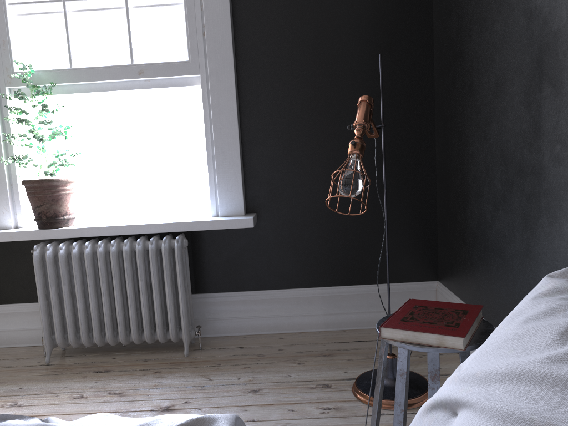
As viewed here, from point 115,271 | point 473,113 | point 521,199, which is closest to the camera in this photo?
point 521,199

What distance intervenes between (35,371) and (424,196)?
2928 mm

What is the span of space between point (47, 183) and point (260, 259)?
1.55 meters

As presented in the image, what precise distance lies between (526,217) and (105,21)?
293cm

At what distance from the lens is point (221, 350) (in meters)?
3.41

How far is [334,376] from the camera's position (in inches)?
114

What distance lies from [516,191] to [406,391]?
1.06m

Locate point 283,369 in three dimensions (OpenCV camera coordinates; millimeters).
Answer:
(-5, 908, 3052)

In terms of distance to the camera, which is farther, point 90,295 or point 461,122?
point 90,295

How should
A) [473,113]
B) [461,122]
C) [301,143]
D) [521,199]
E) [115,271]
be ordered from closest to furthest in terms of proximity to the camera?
[521,199], [473,113], [461,122], [115,271], [301,143]

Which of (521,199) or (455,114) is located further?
(455,114)

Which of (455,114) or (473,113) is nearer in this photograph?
(473,113)

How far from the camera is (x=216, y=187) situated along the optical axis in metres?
3.50

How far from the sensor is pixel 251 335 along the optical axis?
3678mm

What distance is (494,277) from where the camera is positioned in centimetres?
260

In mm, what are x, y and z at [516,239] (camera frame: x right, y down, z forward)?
(1096, 80, 2317)

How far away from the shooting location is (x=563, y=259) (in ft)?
6.28

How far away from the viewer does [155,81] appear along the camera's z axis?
3447 mm

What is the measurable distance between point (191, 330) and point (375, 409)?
195 cm

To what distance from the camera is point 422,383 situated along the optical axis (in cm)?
266

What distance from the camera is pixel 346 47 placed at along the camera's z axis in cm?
345

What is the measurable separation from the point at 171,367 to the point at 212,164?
139cm

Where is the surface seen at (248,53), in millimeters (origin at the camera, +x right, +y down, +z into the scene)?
(-248, -1194, 3468)
